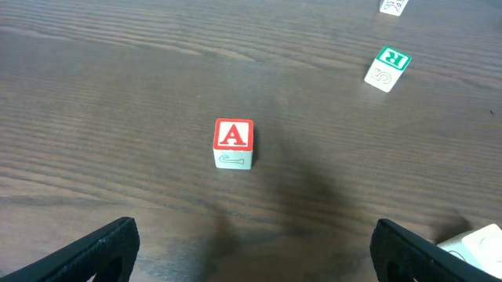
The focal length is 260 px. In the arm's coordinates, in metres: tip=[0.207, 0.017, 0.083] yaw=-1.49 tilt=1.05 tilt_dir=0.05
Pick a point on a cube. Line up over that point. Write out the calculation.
Cube: at (474, 246)
Where the gripper would land: (244, 268)
Offset right in the image ~ 0.146 m
Offset up in the image ~ 0.009 m
Image right, in the arm's axes = (cos(yaw), sin(yaw)) = (cos(-1.49), sin(-1.49)) = (0.081, -0.997)
Image up, in the arm's axes = (-sin(yaw), cos(yaw)) = (0.997, 0.081)
Move = offset right * image right + offset up * image up = 0.146 * (0.081, -0.997) + 0.009 * (0.997, 0.081) = (0.021, -0.145) m
New position = tip + move = (0.207, 0.017) + (0.021, -0.145) = (0.228, -0.128) m
Distance to move = sqrt(0.021**2 + (-0.145)**2) = 0.147 m
Already lined up (within 0.02 m)? 0.147 >= 0.02, so no
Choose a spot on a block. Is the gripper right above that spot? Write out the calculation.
Block: at (232, 144)
Where the gripper would land: (244, 268)
Offset right in the image ~ -0.012 m
Offset up in the image ~ 0.080 m
Image right, in the arm's axes = (cos(yaw), sin(yaw)) = (cos(-1.49), sin(-1.49)) = (0.081, -0.997)
Image up, in the arm's axes = (-sin(yaw), cos(yaw)) = (0.997, 0.081)
Move = offset right * image right + offset up * image up = -0.012 * (0.081, -0.997) + 0.080 * (0.997, 0.081) = (0.079, 0.018) m
New position = tip + move = (0.207, 0.017) + (0.079, 0.018) = (0.286, 0.035) m
Distance to move = sqrt(0.079**2 + 0.018**2) = 0.081 m
Lined up (within 0.02 m)? 0.081 >= 0.02, so no
